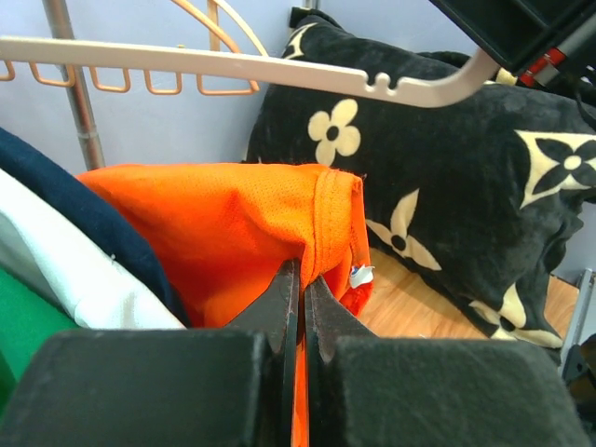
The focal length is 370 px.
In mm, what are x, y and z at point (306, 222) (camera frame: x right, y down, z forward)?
(1, -2, 123)

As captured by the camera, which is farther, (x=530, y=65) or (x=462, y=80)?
(x=462, y=80)

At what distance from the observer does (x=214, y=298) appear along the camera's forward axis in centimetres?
17.2

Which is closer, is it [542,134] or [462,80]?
[462,80]

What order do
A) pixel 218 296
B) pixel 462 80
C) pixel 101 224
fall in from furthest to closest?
pixel 462 80 → pixel 218 296 → pixel 101 224

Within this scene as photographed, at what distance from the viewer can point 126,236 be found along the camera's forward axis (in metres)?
0.152

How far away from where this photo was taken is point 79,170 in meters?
0.598

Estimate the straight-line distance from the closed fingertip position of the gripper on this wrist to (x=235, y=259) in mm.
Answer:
28

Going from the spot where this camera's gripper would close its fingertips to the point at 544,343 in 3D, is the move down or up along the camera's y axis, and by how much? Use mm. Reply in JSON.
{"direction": "down", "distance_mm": 159}

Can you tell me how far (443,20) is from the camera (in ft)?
2.175

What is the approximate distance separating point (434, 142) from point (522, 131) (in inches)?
4.49

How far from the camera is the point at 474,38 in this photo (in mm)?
194

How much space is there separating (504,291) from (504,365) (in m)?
0.597

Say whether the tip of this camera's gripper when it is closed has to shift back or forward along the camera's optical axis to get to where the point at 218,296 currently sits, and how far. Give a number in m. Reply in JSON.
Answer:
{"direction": "forward", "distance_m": 0.021}

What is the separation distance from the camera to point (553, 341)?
547 millimetres

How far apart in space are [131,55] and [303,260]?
8.43 inches

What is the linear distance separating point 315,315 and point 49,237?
0.112 m

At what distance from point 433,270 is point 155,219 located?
510 millimetres

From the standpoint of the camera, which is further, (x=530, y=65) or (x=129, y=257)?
(x=530, y=65)

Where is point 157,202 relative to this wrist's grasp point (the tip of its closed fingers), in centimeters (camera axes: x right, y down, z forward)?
(-6.0, -2.9, 0.3)

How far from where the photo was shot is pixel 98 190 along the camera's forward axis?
0.164 metres

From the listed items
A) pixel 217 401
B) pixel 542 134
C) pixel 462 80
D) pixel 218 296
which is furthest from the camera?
pixel 542 134

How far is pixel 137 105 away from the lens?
62.3 centimetres

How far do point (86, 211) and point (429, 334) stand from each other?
539 millimetres

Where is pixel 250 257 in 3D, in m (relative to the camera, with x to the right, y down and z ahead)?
(-0.021, 0.012, 0.146)

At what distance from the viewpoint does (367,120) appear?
0.578m

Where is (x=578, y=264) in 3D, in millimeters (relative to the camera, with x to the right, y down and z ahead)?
(546, 74, 713)
